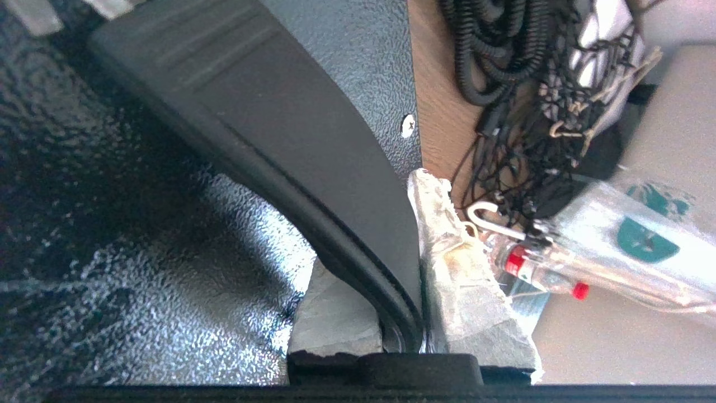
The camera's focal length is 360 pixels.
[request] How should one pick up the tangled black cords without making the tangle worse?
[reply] One should lift the whole bundle gently from beneath rather than pulling on a single strand.
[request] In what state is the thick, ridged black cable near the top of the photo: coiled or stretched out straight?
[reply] The cable is coiled.
[request] Looking at this photo, what's the depth of the plastic bottle seen at (543,277)?
[reply] 72.5 cm
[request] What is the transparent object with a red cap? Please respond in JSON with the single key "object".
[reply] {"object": "bottle"}
